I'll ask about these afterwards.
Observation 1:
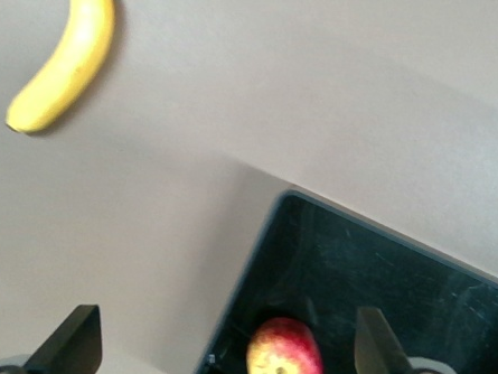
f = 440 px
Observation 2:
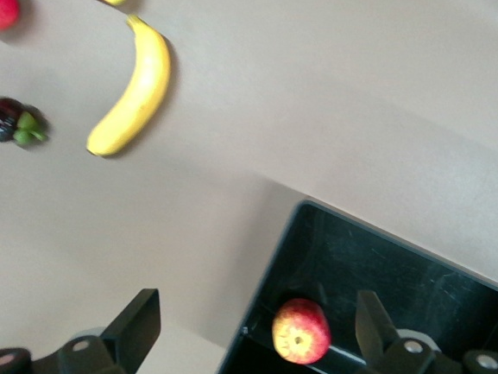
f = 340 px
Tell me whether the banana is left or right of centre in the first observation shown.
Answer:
left
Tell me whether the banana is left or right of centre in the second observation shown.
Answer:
left
